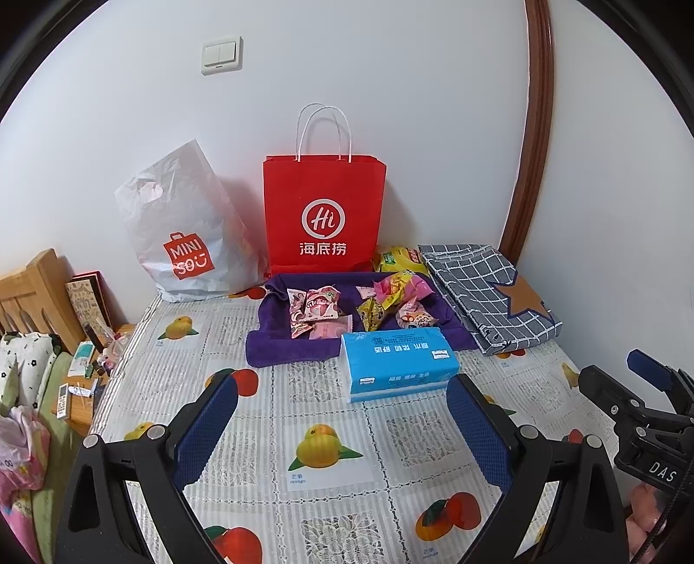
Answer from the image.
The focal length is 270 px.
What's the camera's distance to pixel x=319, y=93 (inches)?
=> 16.9 inches
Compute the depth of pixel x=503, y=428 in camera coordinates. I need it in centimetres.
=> 6.7 centimetres
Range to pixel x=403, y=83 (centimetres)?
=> 43.1 centimetres
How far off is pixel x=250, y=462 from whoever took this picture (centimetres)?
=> 25.9 centimetres
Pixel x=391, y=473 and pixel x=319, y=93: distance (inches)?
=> 26.1 inches
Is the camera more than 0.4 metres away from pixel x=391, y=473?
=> No
